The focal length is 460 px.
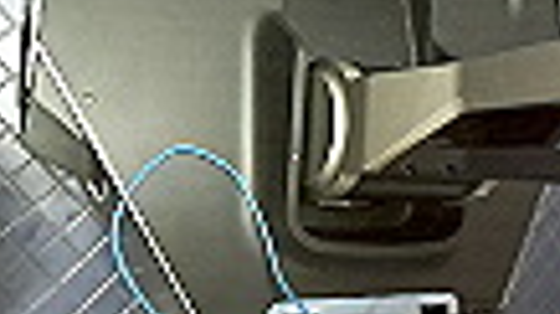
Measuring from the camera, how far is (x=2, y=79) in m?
0.611

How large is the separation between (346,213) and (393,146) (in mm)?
190

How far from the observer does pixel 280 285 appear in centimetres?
43.3

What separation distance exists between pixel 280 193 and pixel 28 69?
238 mm

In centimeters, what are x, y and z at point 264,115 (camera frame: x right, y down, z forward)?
(-1.5, -3.8, 42.3)

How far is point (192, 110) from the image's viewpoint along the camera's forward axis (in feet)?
1.331

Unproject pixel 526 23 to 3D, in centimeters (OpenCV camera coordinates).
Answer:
(30.4, -16.6, 60.8)

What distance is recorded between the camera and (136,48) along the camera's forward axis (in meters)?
0.391

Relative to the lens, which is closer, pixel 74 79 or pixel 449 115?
pixel 449 115

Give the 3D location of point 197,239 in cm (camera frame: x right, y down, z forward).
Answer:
(-7.3, 7.3, 40.3)

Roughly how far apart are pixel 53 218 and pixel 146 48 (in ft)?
1.224

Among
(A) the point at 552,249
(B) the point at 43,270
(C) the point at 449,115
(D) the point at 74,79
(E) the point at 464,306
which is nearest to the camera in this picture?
(C) the point at 449,115

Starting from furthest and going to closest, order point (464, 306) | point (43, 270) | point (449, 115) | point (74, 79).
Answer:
point (43, 270), point (464, 306), point (74, 79), point (449, 115)

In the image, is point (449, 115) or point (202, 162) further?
point (202, 162)

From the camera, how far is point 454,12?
0.556 meters

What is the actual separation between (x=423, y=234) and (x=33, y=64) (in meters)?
0.410

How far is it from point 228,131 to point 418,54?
0.267 metres

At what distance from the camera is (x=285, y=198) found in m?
0.418

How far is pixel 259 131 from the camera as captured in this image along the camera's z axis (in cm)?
42.4

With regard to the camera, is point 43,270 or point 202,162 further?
point 43,270

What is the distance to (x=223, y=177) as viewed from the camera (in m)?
0.414

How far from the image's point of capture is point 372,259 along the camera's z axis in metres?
0.476

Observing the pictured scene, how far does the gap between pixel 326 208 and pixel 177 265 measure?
18.3cm
